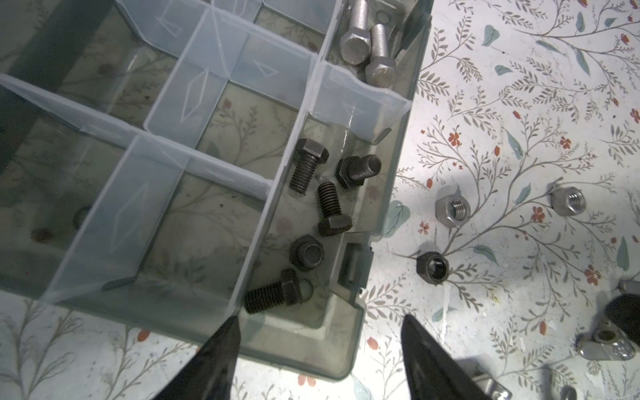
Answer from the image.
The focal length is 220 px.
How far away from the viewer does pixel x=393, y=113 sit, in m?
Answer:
0.146 meters
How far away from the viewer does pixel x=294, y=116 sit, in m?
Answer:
0.180 meters
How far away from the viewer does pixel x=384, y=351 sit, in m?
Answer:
0.165 meters
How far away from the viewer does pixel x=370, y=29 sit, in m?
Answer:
0.210 meters
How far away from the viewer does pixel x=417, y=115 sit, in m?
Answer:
0.206 meters
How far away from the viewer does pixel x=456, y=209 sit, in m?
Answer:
0.190 meters
